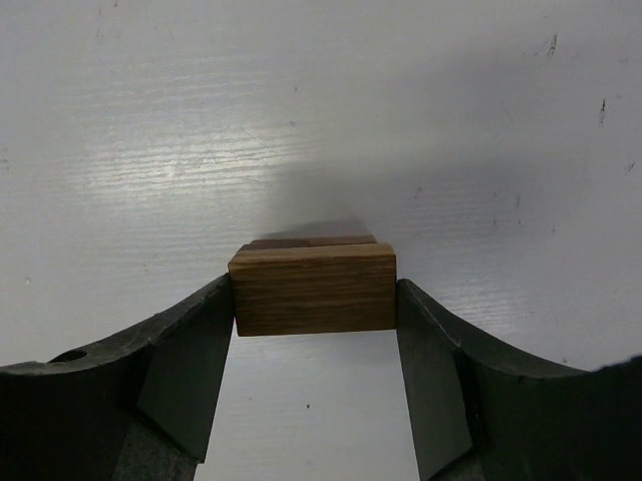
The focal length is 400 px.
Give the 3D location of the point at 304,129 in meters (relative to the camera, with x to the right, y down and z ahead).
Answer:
(-0.011, -0.049, 0.177)

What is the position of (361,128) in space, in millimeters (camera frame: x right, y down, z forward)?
(14, -49, 176)

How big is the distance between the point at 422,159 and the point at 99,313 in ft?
0.59

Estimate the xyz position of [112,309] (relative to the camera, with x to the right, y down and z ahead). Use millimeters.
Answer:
(-112, 37, 201)

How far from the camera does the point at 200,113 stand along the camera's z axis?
0.579 feet

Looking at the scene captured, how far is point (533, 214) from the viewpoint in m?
0.18

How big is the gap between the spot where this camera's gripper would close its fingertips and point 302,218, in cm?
4.7

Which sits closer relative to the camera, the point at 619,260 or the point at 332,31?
the point at 332,31

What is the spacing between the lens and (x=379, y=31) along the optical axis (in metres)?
0.17

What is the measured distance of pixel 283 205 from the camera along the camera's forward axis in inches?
7.31

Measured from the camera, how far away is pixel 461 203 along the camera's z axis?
0.601ft

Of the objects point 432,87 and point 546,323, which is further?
point 546,323

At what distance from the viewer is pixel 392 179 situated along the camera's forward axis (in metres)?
0.18

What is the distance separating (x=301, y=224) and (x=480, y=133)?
3.60 inches

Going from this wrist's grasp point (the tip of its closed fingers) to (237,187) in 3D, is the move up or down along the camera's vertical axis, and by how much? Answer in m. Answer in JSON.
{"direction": "up", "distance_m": 0.042}

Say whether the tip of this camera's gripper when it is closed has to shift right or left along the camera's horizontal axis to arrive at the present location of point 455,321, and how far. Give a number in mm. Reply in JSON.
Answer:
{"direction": "right", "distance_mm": 38}

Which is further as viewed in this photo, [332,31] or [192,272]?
[192,272]

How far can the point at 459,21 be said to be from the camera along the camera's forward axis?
0.541ft

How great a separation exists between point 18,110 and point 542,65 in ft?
0.77

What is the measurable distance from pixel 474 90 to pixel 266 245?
0.12 metres

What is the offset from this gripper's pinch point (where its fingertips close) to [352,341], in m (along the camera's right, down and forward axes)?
(0.017, 0.034, 0.052)

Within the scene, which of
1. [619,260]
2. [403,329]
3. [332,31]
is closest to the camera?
[403,329]

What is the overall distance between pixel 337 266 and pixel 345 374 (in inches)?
3.41

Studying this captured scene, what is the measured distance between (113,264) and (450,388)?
6.95 inches

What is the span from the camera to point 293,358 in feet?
0.67

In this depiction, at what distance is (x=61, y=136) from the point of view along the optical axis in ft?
0.59

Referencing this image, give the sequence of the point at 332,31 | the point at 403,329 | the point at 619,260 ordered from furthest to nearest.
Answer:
the point at 619,260
the point at 332,31
the point at 403,329
